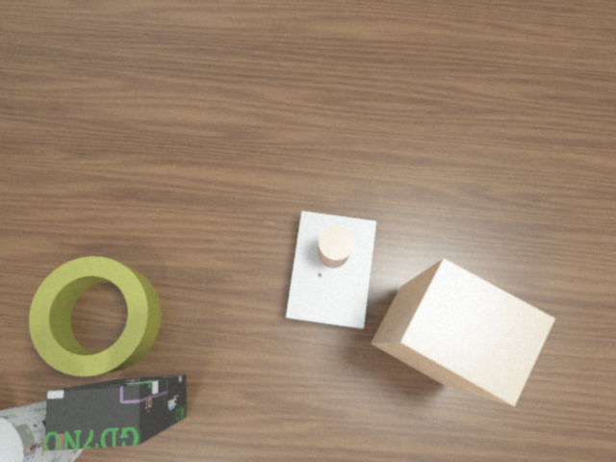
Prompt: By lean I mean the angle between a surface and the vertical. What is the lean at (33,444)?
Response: 0 degrees.

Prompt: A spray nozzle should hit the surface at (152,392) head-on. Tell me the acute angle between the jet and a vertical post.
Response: 90 degrees.

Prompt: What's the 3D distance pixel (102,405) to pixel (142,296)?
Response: 0.14 m.

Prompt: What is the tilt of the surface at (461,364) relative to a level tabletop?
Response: 0 degrees.

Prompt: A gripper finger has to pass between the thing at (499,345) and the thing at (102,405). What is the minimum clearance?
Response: 0.19 m.

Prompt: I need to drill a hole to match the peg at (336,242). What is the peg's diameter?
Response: 0.03 m.

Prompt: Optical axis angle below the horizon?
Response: 78 degrees.

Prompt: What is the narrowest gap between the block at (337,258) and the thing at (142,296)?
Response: 0.13 m.

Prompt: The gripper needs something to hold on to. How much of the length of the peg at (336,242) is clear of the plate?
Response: 0.06 m.

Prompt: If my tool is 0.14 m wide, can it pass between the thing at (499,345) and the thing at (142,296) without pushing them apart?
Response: Yes.

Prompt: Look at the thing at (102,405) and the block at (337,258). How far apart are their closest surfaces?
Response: 0.12 m.

